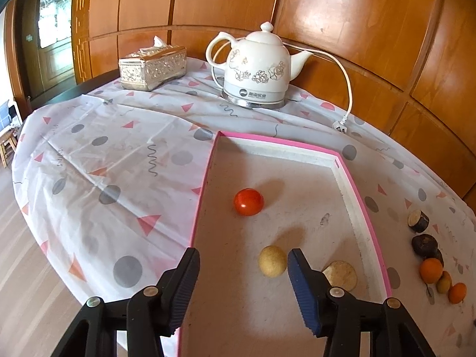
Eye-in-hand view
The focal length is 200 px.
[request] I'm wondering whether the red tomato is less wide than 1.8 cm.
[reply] No
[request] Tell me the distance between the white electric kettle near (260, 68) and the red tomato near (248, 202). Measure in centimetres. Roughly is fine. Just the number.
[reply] 30
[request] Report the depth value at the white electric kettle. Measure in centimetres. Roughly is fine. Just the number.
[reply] 34
